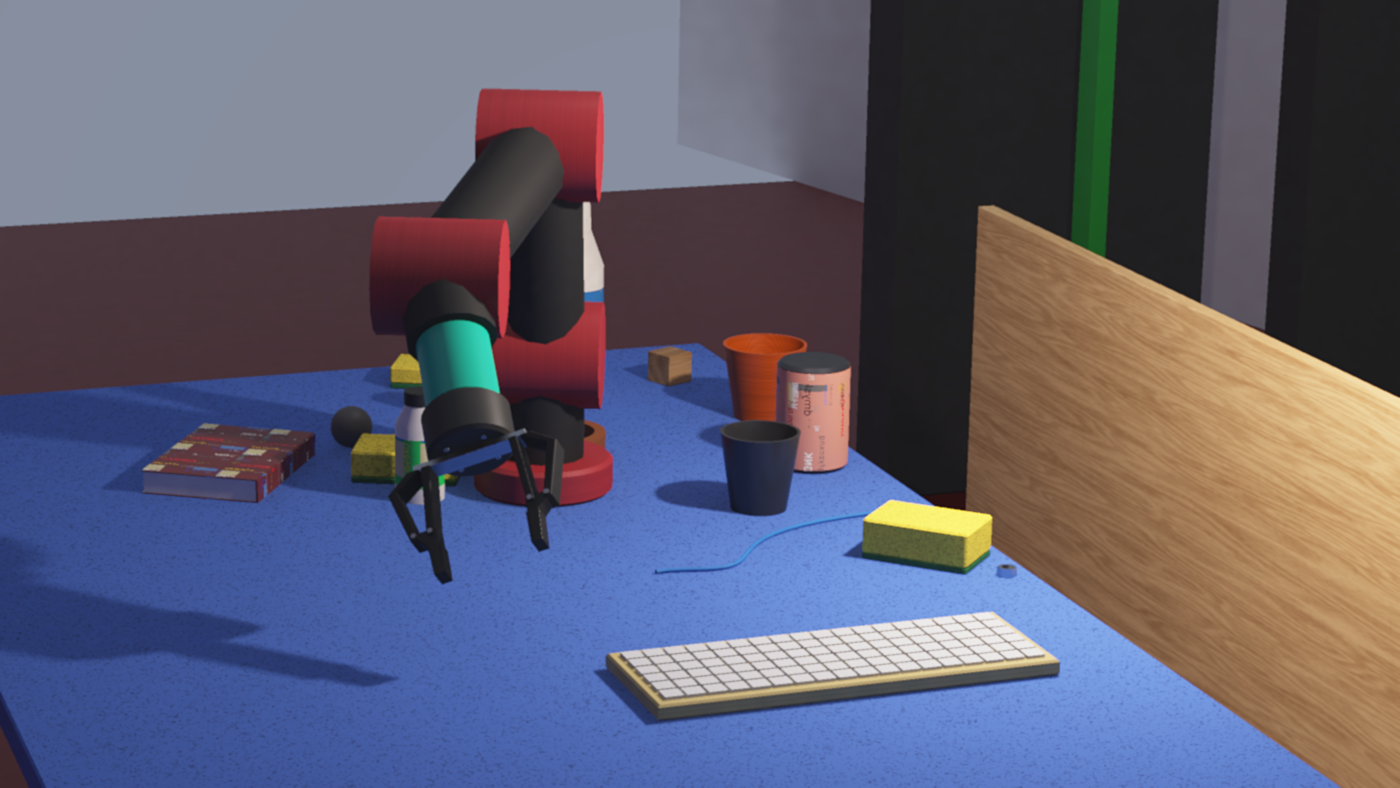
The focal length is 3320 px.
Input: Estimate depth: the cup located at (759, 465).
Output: about 10.4 ft
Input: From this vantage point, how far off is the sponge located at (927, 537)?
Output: about 10.0 ft
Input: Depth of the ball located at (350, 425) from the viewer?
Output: about 11.1 ft
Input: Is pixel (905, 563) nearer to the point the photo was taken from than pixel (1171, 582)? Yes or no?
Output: yes
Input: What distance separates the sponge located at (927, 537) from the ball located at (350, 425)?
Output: about 2.2 ft
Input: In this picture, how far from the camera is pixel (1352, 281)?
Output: about 15.1 ft
